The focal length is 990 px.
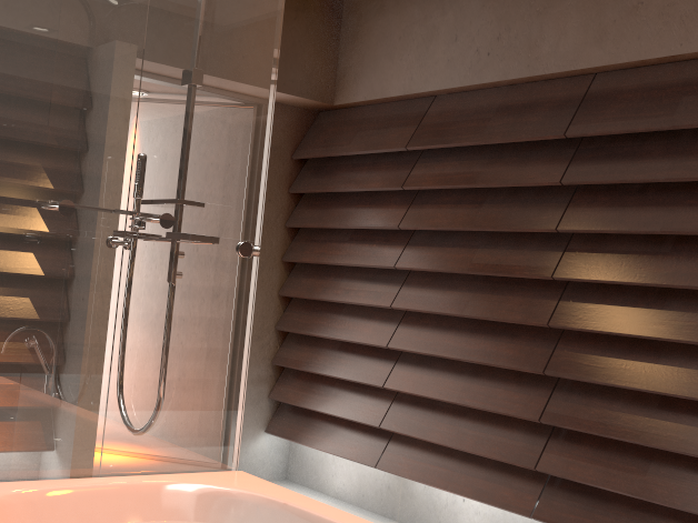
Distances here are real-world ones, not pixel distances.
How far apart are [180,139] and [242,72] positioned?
269 millimetres

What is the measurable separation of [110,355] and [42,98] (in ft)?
2.15

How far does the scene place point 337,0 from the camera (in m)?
5.30

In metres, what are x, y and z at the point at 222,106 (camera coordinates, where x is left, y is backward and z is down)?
(0.34, -2.68, -0.42)

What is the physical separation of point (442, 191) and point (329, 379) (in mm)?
1214

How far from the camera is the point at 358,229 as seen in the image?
5.08 m

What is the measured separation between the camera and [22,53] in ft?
7.72

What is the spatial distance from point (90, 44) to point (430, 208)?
237 centimetres

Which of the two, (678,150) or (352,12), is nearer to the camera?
(678,150)

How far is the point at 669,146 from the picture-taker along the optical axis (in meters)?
3.57

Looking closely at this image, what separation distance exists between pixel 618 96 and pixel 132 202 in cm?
210

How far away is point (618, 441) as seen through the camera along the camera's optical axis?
366cm

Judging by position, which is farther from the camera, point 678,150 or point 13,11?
point 678,150

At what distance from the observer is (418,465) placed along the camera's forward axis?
4.45m

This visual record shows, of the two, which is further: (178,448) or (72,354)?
(178,448)

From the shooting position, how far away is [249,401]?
5.36m

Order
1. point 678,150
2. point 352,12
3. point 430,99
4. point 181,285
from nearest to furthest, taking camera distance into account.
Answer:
point 181,285 < point 678,150 < point 430,99 < point 352,12

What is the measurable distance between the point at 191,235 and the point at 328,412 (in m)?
2.49

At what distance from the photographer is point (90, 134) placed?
246cm

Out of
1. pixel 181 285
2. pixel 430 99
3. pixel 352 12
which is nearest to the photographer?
pixel 181 285

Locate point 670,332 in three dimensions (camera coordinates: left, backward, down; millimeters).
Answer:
(-1131, -3425, 250)

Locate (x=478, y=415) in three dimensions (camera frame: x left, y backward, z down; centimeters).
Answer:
(-56, -424, 67)

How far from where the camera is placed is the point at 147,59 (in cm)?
254
